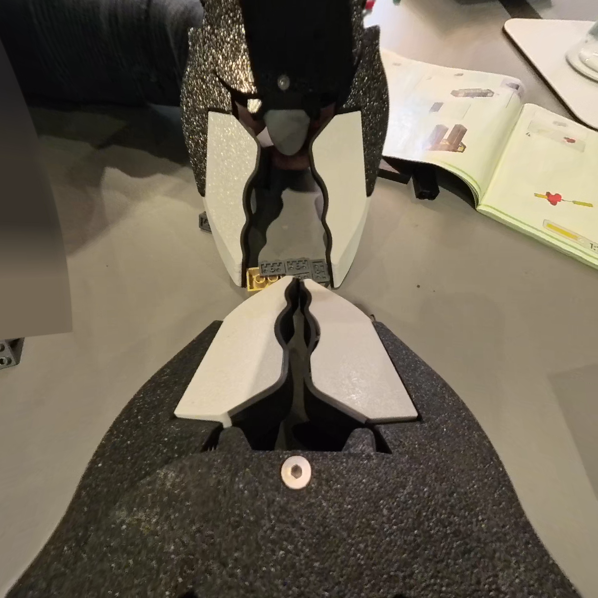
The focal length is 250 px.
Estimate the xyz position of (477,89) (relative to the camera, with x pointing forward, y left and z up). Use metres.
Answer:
(0.250, -0.178, 0.209)

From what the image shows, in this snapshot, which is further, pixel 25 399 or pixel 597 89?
pixel 597 89

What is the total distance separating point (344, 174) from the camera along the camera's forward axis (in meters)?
0.133

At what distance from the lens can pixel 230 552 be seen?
1.57 inches

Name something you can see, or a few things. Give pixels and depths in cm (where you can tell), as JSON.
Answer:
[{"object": "assembly", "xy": [293, 270]}, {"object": "yellow brick", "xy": [259, 282]}, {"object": "open instruction booklet", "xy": [518, 155], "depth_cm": 23.4}, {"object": "white board", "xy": [550, 58], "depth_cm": 30.5}]

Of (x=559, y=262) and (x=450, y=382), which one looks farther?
(x=559, y=262)

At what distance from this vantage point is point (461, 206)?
20.8 cm

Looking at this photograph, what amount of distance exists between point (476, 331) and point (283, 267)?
134 mm

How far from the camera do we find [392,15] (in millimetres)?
330

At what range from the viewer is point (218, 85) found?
122 millimetres

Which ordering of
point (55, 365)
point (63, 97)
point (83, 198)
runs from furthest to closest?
point (63, 97)
point (83, 198)
point (55, 365)

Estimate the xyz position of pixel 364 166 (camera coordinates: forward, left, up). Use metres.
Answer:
(0.132, -0.034, 0.070)

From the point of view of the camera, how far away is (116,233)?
176 mm

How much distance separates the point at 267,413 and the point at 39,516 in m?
0.138

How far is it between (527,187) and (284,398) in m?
0.278

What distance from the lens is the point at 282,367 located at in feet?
0.250

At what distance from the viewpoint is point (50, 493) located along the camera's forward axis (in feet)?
0.388

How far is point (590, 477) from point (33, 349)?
31.7cm
